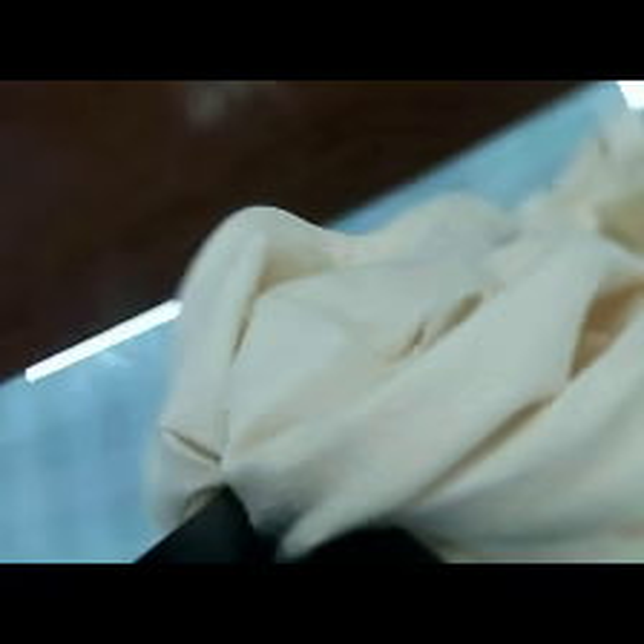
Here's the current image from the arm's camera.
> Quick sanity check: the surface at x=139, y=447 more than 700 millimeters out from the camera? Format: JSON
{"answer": false}
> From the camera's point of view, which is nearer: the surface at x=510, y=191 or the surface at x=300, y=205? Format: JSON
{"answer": "surface at x=510, y=191"}
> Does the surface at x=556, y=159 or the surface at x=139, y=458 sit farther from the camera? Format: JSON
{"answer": "surface at x=139, y=458"}
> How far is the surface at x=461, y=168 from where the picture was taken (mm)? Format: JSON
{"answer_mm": 455}
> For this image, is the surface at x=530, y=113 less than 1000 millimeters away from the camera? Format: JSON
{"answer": true}
